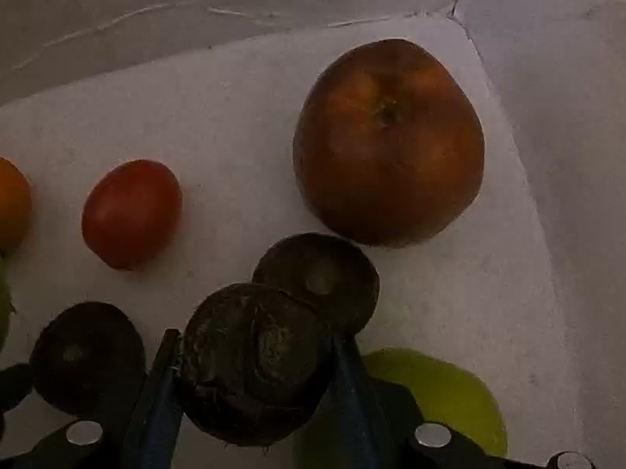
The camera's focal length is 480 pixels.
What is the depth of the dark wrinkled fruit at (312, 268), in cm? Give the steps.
True span ≈ 3.8 cm
Endpoints: (274, 245), (375, 306)
Span in the image = √((375 − 274)² + (306 − 245)²) = 118 px
Distance = focal length × true span / span in the image = 480 × 3.8 / 118 = 15.5 cm
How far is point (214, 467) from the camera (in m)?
0.158
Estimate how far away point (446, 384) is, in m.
0.117
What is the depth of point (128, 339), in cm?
14.4
